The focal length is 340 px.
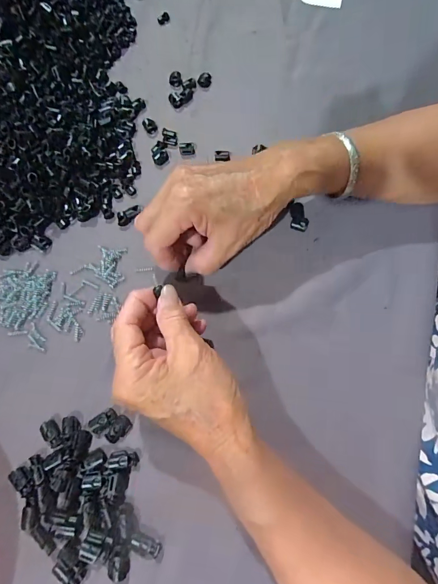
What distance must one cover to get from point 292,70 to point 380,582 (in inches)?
19.75

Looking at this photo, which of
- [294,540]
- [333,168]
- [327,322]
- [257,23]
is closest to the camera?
[294,540]

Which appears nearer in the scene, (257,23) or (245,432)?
(245,432)

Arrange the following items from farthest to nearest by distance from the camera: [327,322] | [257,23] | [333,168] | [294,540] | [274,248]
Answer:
[257,23] > [274,248] > [327,322] > [333,168] > [294,540]

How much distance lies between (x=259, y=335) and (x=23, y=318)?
203 millimetres

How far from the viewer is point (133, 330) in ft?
0.77

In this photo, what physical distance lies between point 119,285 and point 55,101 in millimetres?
210

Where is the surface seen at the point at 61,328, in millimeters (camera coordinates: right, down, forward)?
(-135, 31, 294)

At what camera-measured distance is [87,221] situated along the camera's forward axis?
1.077ft

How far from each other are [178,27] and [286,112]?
173 millimetres

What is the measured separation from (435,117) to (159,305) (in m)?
0.27

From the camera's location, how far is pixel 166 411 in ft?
0.69

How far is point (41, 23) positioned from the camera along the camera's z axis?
1.189ft

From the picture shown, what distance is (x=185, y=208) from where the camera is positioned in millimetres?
246

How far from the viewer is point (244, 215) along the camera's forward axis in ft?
0.83

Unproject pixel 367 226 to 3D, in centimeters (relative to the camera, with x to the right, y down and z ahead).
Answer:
(14.0, -6.2, 32.3)

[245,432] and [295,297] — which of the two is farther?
[295,297]

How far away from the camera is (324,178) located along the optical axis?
0.27m

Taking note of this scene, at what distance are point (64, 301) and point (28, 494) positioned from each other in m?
0.15

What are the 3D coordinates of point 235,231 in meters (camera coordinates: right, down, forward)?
(0.012, -0.046, 0.260)

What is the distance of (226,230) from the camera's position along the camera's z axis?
259 millimetres

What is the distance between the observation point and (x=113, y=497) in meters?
0.25

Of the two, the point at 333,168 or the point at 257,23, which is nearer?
the point at 333,168
